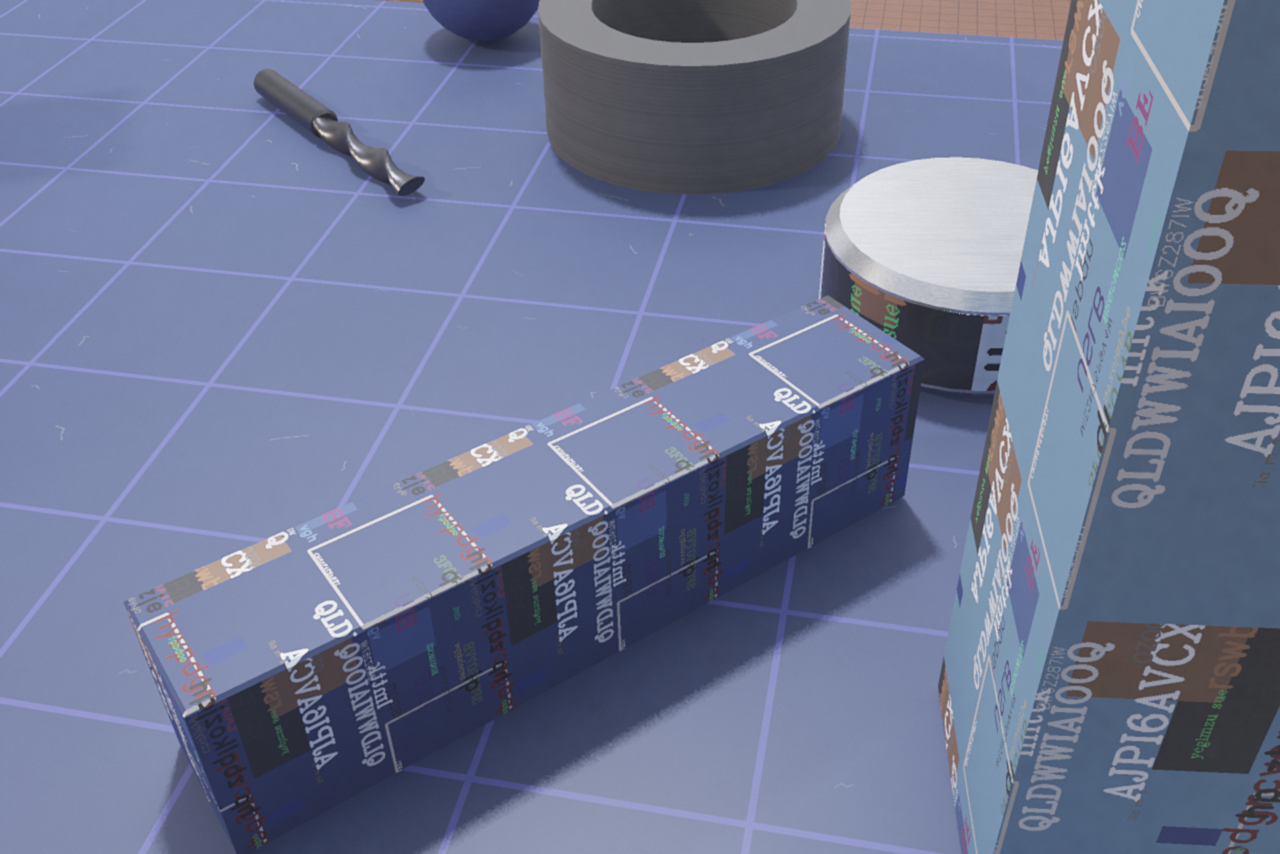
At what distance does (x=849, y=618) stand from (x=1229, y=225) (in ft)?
0.555

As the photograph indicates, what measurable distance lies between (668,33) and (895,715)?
33.0 centimetres

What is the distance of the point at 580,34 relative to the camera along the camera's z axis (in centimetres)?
44.8

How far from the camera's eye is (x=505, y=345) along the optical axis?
0.384 metres

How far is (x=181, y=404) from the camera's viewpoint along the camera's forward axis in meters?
0.365

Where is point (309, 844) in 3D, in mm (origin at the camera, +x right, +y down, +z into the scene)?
(-65, 83, 252)

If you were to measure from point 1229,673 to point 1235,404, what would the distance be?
5.1cm

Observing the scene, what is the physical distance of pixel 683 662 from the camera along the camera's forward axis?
286 millimetres

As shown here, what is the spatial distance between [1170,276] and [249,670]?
0.167 meters

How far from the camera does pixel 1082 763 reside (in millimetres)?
202

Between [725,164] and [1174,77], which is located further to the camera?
[725,164]

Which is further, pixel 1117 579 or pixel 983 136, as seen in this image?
pixel 983 136

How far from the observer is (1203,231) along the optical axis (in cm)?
14.2

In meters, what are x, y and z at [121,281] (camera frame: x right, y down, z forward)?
(-0.170, -0.048, 0.417)

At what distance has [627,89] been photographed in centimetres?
43.6

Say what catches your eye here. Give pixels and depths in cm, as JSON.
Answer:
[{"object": "box", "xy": [520, 564], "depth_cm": 25.3}]

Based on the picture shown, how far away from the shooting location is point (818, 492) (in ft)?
0.993

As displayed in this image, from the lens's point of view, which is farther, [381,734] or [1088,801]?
[381,734]
